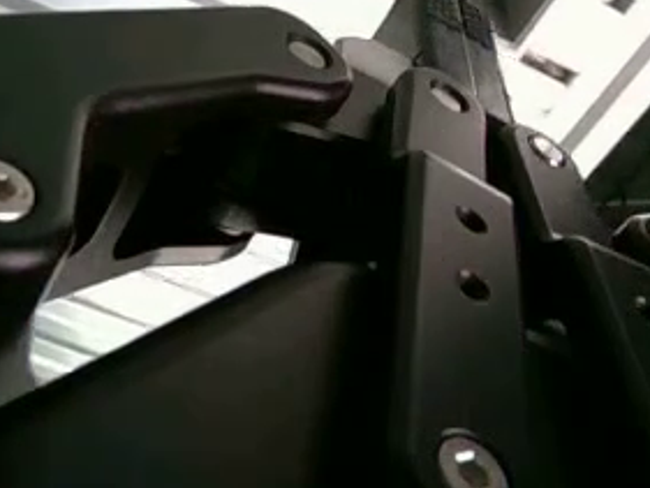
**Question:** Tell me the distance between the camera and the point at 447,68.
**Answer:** 14.6 cm

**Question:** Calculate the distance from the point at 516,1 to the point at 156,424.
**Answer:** 30.2 cm

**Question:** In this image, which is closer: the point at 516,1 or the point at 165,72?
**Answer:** the point at 165,72

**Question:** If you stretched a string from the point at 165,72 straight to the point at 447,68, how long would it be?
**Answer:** 6.1 cm

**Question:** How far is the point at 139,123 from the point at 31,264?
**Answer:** 2.7 cm

